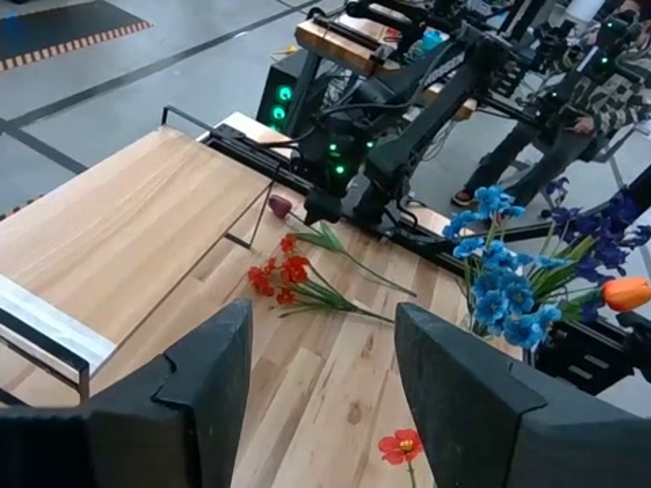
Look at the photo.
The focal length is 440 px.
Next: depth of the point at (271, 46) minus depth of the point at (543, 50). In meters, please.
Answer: 1.40 metres
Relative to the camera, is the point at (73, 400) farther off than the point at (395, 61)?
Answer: nope
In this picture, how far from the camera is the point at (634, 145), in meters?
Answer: 4.96 metres
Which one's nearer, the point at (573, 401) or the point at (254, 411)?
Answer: the point at (573, 401)
